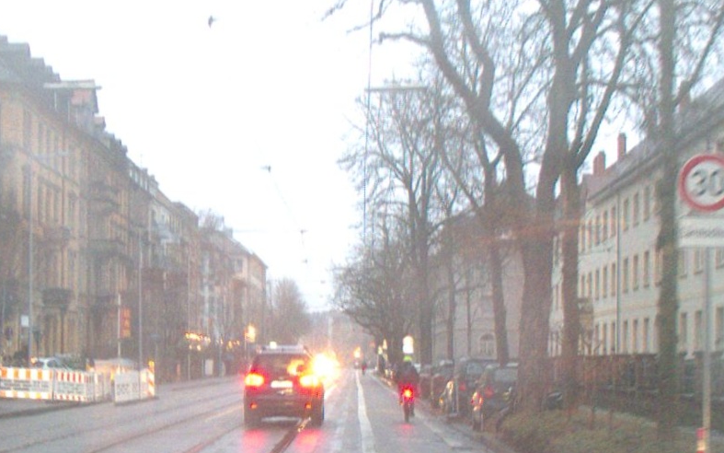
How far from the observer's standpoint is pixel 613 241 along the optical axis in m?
15.8

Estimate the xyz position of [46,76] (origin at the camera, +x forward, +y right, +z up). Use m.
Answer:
(49.76, -10.64, 4.83)

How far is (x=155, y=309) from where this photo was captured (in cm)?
5053

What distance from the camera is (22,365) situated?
49.5m

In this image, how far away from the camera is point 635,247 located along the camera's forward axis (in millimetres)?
15780

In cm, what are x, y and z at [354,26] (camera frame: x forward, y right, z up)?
(3078, -18, 386)

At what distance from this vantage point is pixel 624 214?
15870 mm

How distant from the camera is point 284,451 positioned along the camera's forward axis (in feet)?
111

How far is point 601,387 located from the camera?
1577 centimetres

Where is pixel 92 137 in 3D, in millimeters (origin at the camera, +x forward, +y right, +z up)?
(50142, -9143, 2906)

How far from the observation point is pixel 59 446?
49.4 m

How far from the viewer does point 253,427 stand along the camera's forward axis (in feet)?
110
